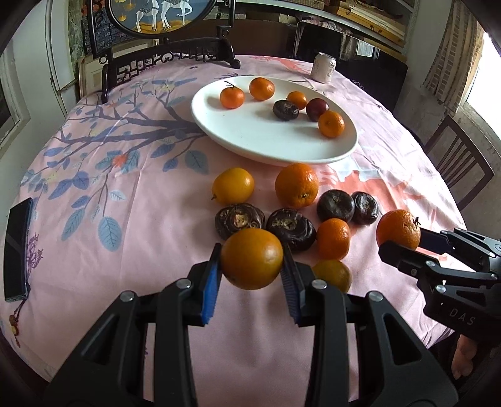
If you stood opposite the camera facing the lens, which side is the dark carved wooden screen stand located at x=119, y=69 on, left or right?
Right
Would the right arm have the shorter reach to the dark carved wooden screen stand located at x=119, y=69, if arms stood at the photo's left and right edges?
No
